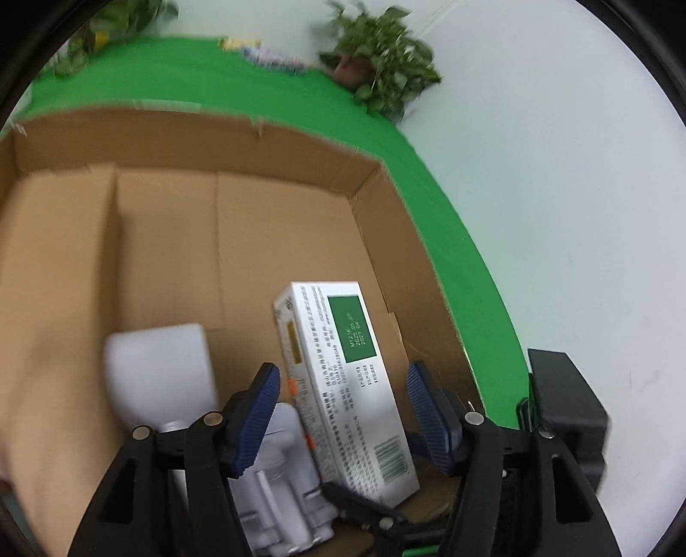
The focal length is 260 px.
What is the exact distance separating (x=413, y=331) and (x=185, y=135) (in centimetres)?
30.1

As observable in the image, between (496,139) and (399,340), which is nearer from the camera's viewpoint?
(399,340)

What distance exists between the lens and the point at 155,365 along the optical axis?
10.4cm

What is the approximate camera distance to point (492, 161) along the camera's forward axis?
56.2cm

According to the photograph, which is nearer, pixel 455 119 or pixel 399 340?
pixel 399 340

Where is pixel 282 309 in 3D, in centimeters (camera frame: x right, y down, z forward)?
(-4.7, 1.1, 19.9)

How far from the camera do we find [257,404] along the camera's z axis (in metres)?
0.087

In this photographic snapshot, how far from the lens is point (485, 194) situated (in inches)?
23.50

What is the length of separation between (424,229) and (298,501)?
45.6 centimetres

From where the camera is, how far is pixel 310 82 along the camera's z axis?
594mm

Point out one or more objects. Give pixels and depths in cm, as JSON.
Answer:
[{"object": "blurred white cylinder", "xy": [158, 367], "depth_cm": 10.4}, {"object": "open cardboard box", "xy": [279, 162], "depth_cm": 25.2}, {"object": "long white medicine box", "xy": [343, 385], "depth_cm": 17.5}]

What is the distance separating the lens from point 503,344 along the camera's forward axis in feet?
1.473

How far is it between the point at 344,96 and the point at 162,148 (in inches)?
28.89

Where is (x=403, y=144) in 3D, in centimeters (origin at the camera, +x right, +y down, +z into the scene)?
(18.2, -46.0, 69.5)

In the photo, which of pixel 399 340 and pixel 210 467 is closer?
pixel 210 467

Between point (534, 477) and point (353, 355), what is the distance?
5.93 inches

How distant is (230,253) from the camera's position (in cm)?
21.2

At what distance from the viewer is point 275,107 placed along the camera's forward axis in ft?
1.336
